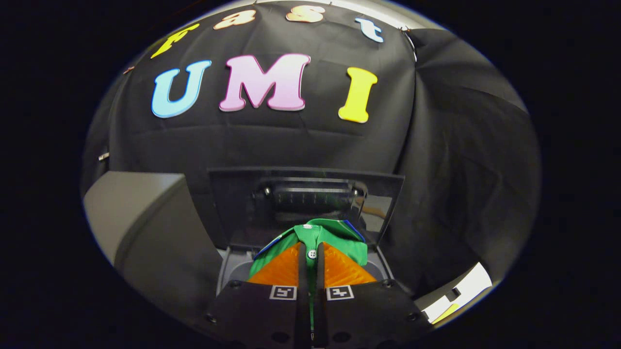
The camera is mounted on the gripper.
The camera is separated from the surface at (193, 227) by 21.0 cm.
The photo places the surface at (188, 244) at a depth of 18.4 cm.
A straight line from the surface at (415, 282) to the surface at (433, 255) would be 26.7 cm long.
The depth of the surface at (412, 187) is 72.9 cm.
